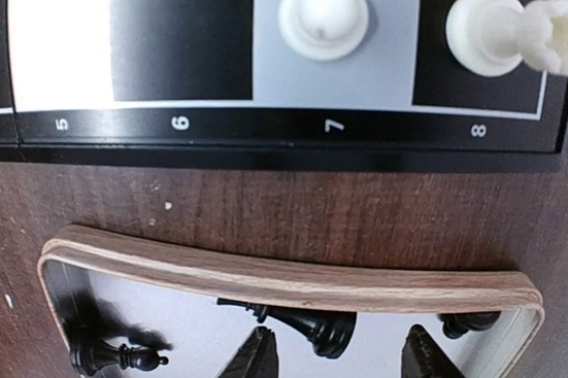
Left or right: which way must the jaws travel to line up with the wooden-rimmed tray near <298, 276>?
Confirmed: left.
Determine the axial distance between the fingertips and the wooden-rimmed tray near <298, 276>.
About 0.008 m.
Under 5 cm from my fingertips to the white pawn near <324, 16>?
no
